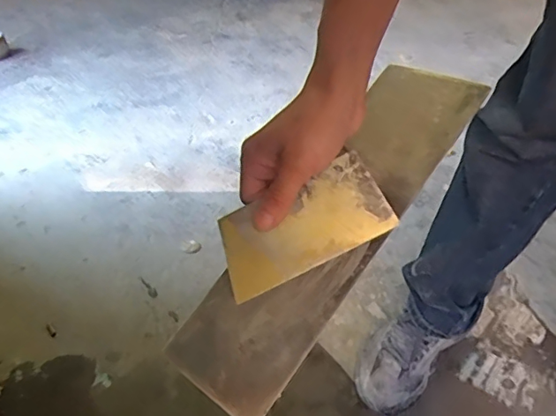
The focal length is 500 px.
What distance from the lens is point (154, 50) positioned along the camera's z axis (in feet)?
6.450

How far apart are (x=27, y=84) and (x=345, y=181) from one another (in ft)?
5.718

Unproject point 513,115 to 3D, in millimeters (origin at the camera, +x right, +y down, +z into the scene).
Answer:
(271, -107, 613)

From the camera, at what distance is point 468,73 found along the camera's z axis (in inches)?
67.85

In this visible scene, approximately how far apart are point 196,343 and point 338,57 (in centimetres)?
24.5

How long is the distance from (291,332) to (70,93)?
165.4cm

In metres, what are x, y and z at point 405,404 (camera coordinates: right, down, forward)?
(0.195, 0.306, 0.807)

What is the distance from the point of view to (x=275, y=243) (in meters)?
0.409

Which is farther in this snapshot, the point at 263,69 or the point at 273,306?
the point at 263,69

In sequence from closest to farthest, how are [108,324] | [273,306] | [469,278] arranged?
1. [273,306]
2. [469,278]
3. [108,324]

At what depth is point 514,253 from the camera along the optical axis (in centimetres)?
75.5

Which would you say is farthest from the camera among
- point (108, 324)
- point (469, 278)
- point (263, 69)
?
point (263, 69)

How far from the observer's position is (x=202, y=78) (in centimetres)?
173.5

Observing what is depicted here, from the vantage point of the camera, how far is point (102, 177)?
133.0 centimetres

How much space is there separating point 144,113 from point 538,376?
125.7 centimetres

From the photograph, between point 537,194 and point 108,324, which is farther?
point 108,324

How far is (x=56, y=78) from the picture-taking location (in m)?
1.816

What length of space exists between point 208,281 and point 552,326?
2.049ft

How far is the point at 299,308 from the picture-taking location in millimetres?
383

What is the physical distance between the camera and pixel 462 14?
206.4 cm

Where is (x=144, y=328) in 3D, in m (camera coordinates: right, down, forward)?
(-0.255, 0.229, 0.940)

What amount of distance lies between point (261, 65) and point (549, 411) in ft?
4.373

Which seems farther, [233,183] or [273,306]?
[233,183]
